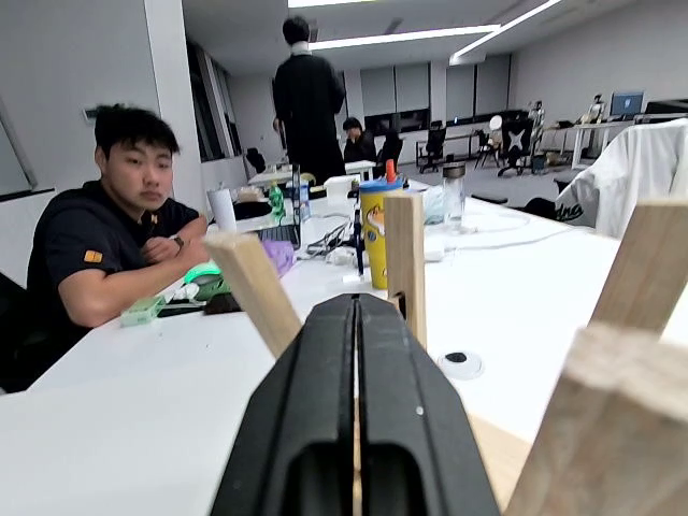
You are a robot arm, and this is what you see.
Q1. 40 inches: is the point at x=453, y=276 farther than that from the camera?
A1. no

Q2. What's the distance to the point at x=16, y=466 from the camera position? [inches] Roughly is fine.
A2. Along the camera's viewing axis, the point at x=16, y=466 is 14 inches out.

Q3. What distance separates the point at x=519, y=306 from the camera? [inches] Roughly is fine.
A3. The point at x=519, y=306 is at a depth of 21 inches.

